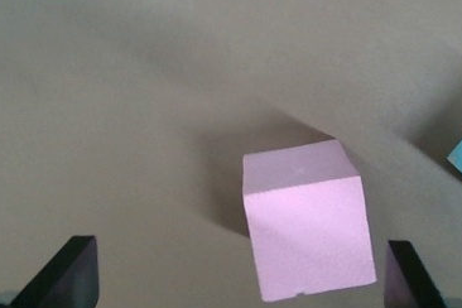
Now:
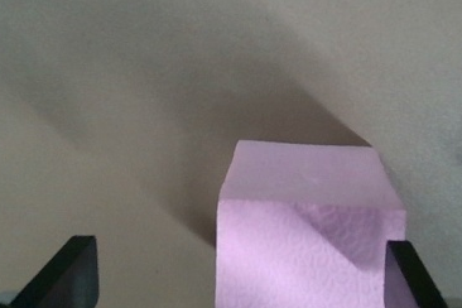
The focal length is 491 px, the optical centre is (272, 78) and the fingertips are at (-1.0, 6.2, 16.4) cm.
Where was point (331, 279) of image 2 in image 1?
[324, 230]
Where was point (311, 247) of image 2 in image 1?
[308, 213]
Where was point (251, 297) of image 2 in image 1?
[278, 253]
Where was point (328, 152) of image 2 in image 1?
[306, 149]
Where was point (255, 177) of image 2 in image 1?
[261, 176]
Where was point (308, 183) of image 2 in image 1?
[297, 173]
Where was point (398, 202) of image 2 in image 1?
[360, 173]
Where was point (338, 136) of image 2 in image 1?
[310, 136]
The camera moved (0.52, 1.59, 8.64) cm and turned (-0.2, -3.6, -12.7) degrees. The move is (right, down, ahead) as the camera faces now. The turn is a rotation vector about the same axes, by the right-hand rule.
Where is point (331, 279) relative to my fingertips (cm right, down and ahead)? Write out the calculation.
Match in image 1: (324, 230)
Lens distortion: small
With the camera's turn undone = (324, 230) rotated by (0.2, 3.6, 12.7) degrees = (320, 240)
Parallax in y = 240 - 279 = -39 px
Pixels from centre = 240 - 78 = 162 px
Depth = (focal length * move down - pixels from centre * move ahead) / parallax = (491 * 1.59 - 162 * 8.64) / (-39) = (780.69 - 1399.68) / (-39) = -618.99 / (-39) = 15.9 cm
Right of the camera = (x - centre x) * depth / focal length = (331 - 272) * 15.9 / 491 = 1.9 cm
Down from the camera = (y - centre y) * depth / focal length = (279 - 78) * 15.9 / 491 = 6.5 cm
From the fingertips = (right, down, depth) - fingertips = (1.9, 6.5, 15.9) - (-1.0, 6.2, 16.4) = (2.9, 0.3, -0.5) cm
Would the fingertips close on that exact spot? maybe
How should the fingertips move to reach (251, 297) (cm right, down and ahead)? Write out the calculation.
Match in image 1: (278, 253)
Lens distortion: small
With the camera's turn undone = (278, 253) rotated by (0.2, 3.6, 12.7) degrees = (270, 252)
Parallax in y = 252 - 297 = -45 px
Pixels from centre = 252 - 78 = 174 px
Depth = (focal length * move down - pixels from centre * move ahead) / parallax = (491 * 1.59 - 174 * 8.64) / (-45) = (780.69 - 1503.36) / (-45) = -722.67 / (-45) = 16.1 cm
Right of the camera = (x - centre x) * depth / focal length = (251 - 272) * 16.1 / 491 = -0.7 cm
Down from the camera = (y - centre y) * depth / focal length = (297 - 78) * 16.1 / 491 = 7.2 cm
From the fingertips = (right, down, depth) - fingertips = (-0.7, 7.2, 16.1) - (-1.0, 6.2, 16.4) = (0.3, 1.0, -0.3) cm
Would the fingertips close on that exact spot? yes
